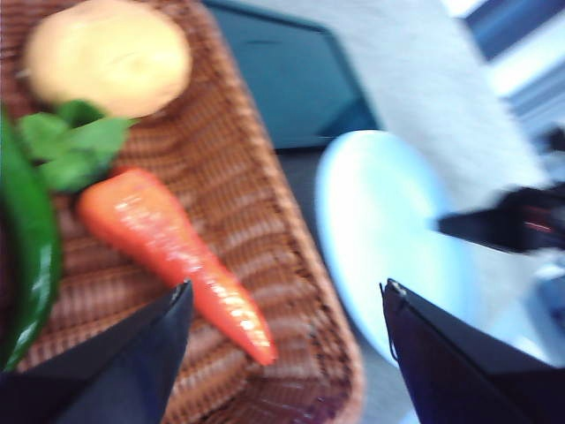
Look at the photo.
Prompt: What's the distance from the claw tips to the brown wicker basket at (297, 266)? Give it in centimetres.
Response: 12.5 cm, roughly.

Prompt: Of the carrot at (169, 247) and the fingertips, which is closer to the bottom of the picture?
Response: The fingertips are closer to the bottom edge than the carrot at (169, 247).

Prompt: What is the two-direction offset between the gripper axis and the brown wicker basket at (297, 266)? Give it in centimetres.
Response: In gripper coordinates, pointing the fingers straight at the brown wicker basket at (297, 266) calls for a shift of 0.4 cm to the right and 4.7 cm down.

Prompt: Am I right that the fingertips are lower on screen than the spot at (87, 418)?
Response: No.

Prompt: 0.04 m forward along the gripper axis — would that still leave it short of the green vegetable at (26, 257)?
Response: yes

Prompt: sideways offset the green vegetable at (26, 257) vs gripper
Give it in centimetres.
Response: For the green vegetable at (26, 257): 12.2 cm to the left.

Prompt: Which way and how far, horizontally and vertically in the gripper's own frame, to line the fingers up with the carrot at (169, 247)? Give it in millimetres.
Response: The alignment correction needed for the carrot at (169, 247) in the end effector's frame is 66 mm to the left and 23 mm down.

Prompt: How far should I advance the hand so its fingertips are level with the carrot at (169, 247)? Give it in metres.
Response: Approx. 0.092 m.

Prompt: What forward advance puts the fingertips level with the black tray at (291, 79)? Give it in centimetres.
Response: Estimated 33.8 cm.

